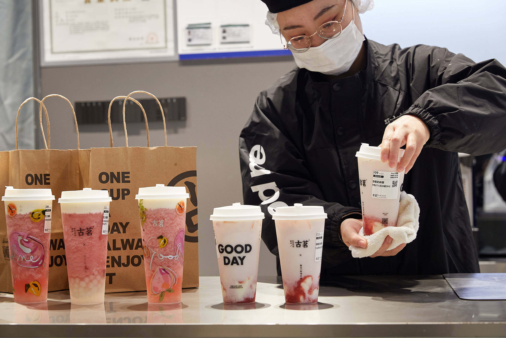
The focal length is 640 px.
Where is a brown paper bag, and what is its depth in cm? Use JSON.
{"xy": [125, 206], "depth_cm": 125.5}
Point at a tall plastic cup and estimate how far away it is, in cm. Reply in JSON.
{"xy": [163, 240], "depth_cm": 110.0}
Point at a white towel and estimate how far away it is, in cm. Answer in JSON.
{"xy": [393, 232], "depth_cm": 111.1}
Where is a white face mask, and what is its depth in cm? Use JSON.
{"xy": [333, 52], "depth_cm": 146.3}
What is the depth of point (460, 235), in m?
1.49
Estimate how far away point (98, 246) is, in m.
1.13
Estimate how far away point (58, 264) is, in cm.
127.8
